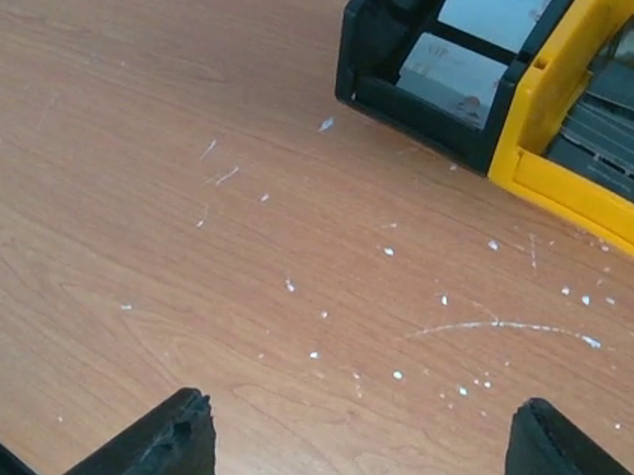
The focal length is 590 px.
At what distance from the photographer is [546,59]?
303 mm

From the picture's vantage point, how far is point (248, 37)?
0.477 meters

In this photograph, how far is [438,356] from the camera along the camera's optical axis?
368mm

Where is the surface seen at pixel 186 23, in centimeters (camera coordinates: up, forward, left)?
(18.2, 50.4, 11.0)

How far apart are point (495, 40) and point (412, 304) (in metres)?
0.186

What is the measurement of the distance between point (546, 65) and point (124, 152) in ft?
1.105

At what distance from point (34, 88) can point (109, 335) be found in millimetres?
251

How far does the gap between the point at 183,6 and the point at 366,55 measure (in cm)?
21.1

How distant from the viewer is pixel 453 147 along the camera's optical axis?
35.5cm

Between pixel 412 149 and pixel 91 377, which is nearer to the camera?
pixel 412 149

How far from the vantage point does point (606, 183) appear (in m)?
0.348

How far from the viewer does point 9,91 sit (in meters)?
0.559

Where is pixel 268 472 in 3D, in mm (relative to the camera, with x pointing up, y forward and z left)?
(-151, 387, 30)

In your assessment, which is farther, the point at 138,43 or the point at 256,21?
the point at 138,43

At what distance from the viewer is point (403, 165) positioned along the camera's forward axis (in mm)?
406

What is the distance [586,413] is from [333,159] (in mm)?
231

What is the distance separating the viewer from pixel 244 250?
0.432m

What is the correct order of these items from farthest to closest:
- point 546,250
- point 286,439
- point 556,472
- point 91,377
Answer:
point 91,377
point 286,439
point 546,250
point 556,472

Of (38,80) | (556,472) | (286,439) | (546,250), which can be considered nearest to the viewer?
(556,472)

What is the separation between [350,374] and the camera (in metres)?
0.384

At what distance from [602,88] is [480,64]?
8.0 centimetres

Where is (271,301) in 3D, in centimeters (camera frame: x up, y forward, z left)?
(-4.4, 41.5, 3.1)

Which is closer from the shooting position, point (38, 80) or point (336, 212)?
point (336, 212)
